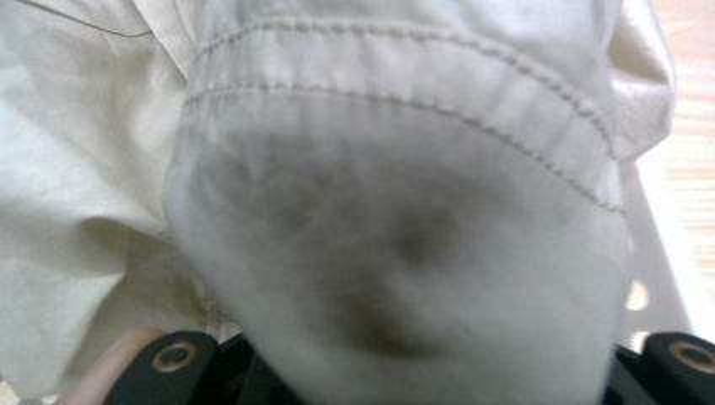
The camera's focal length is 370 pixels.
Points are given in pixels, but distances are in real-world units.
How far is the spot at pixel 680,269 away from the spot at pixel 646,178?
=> 5.0 centimeters
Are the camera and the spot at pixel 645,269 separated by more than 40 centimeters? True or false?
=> false
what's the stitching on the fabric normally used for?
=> It holds pieces or layers of fabric together.
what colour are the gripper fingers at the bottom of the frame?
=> They're black.
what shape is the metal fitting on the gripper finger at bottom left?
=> round, like a ring
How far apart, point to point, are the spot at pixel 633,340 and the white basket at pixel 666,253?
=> 5.2 centimeters
